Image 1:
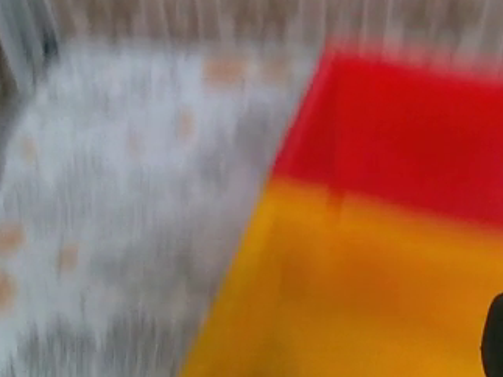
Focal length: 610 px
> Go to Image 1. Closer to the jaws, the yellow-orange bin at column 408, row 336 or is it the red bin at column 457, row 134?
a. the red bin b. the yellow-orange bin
b.
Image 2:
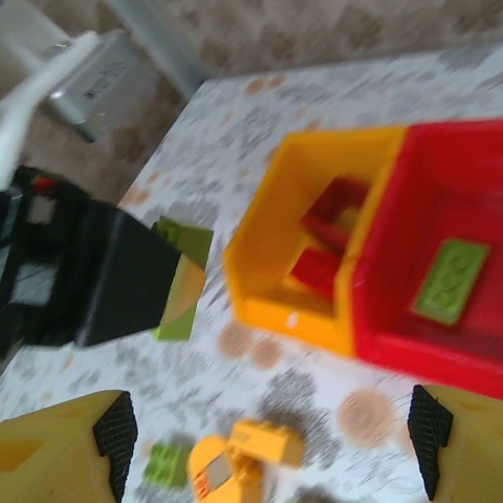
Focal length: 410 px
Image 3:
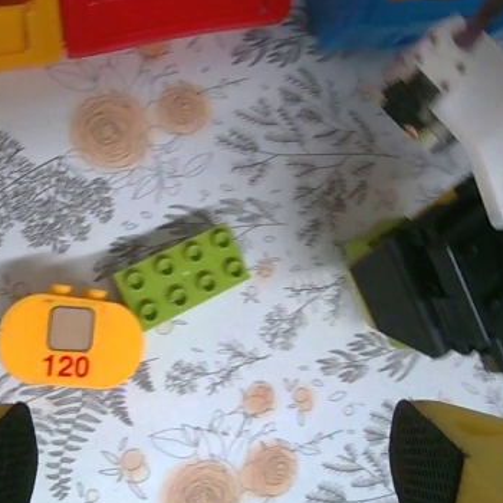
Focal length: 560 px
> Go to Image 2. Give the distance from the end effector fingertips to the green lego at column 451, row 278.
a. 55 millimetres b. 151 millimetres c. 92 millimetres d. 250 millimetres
d.
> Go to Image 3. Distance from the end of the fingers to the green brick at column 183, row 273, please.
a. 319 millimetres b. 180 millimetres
b.
